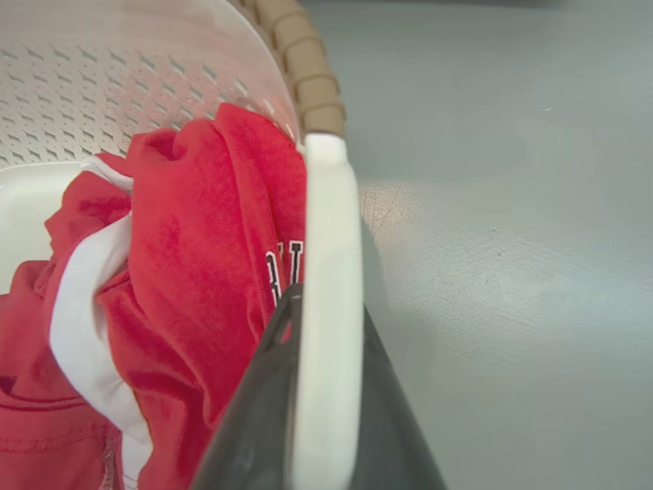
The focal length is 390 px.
Estimate how far from the lens the point at (443, 75) is.
(A) 10.7 centimeters
(B) 22.4 centimeters
Answer: B
Depth of the point at (515, 5) from the viewer?
(A) 21.9 centimeters
(B) 47.4 centimeters
(C) 102.3 centimeters
Answer: A
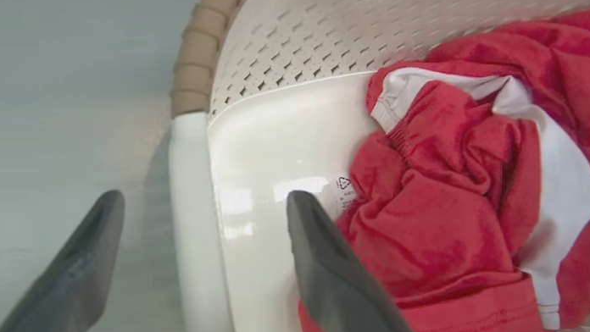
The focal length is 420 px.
Estimate how far from the lens the point at (583, 209) is.
(A) 23.4 centimeters
(B) 14.8 centimeters
(C) 9.4 centimeters
Answer: A
Depth of the point at (575, 175) from the viewer?
(A) 11.5 centimeters
(B) 23.1 centimeters
Answer: B
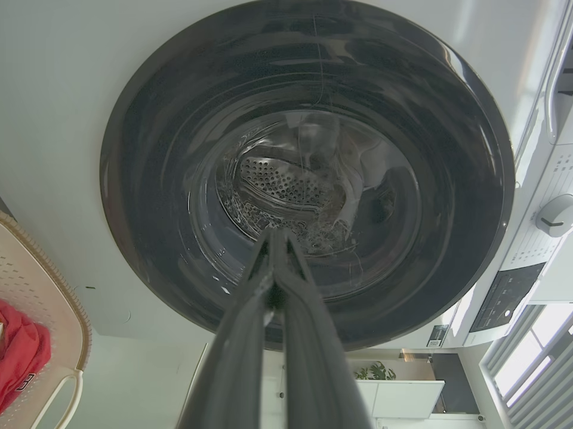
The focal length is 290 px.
Estimate how far from the lens the point at (431, 215) is.
(A) 61.6 centimeters
(B) 35.3 centimeters
(C) 107.3 centimeters
Answer: B
Depth of the point at (0, 15) from the viewer?
(A) 57.9 centimeters
(B) 29.9 centimeters
Answer: B
